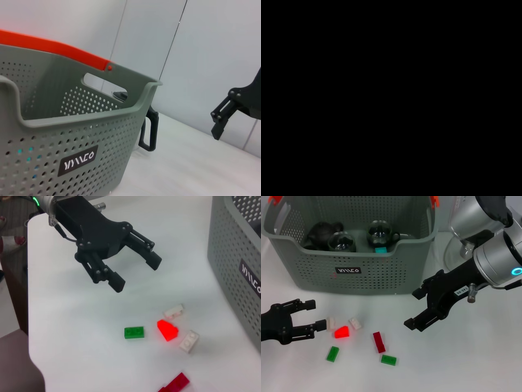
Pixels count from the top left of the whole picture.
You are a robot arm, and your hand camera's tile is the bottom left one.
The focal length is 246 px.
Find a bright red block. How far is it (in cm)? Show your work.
Position in the image: (168, 330)
Edge pixels: (162, 319), (174, 338)
Apparent size = √((174 − 162)² + (338 − 319)²) = 22 px
True size ≈ 3.5 cm
Depth = focal length × true size / apparent size = 246 × 3.5 / 22 = 39.1 cm
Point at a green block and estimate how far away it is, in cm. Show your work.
Position in the image: (134, 332)
Edge pixels: (124, 333), (144, 332)
Apparent size = √((144 − 124)² + (333 − 332)²) = 20 px
True size ≈ 3.1 cm
Depth = focal length × true size / apparent size = 246 × 3.1 / 20 = 38.1 cm
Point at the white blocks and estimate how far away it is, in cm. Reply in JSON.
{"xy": [173, 312], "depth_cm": 40.6}
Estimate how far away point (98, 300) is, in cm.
45.6
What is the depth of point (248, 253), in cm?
30.2
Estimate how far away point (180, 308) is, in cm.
41.1
